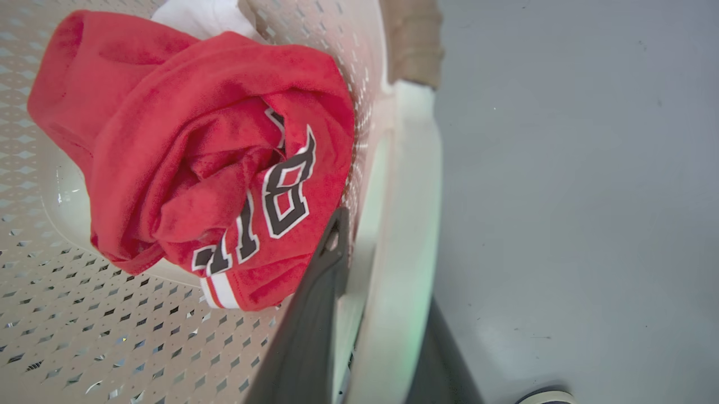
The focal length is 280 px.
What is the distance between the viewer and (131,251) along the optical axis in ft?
0.488
